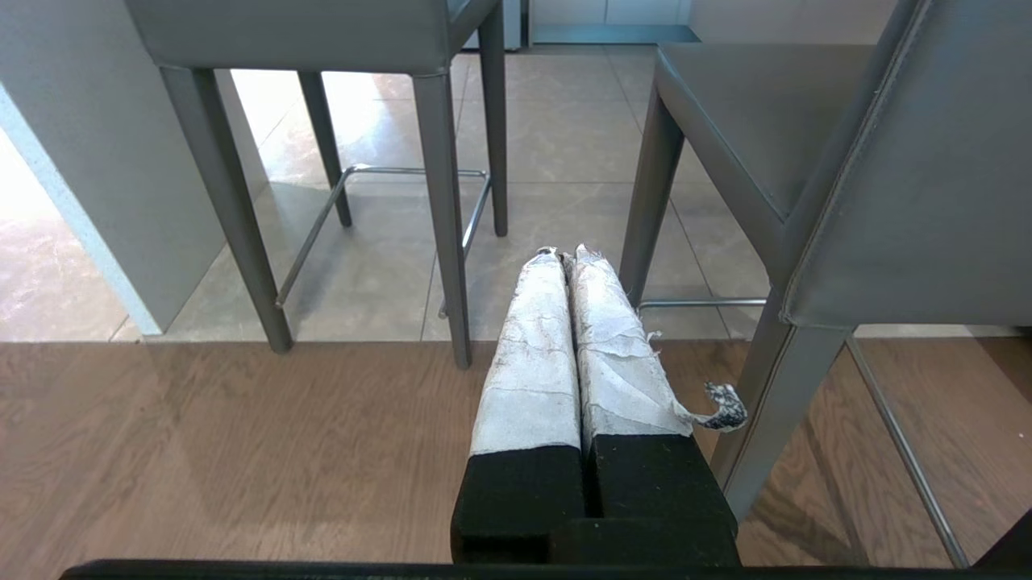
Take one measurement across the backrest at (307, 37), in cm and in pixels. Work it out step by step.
Physical span ≈ 36.4 cm
Edge pixels: (141, 37), (448, 37)
Apparent span = 448 - 141 = 307 px
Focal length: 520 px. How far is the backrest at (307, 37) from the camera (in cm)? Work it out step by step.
Depth = focal length * physical span / apparent span = 520 * 36.4 / 307 = 61.7 cm
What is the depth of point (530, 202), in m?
1.352
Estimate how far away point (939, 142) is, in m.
0.227
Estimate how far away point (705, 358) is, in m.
0.967
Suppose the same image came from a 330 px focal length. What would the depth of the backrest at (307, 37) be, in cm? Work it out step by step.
Depth = focal length * physical span / apparent span = 330 * 36.4 / 307 = 39.1 cm
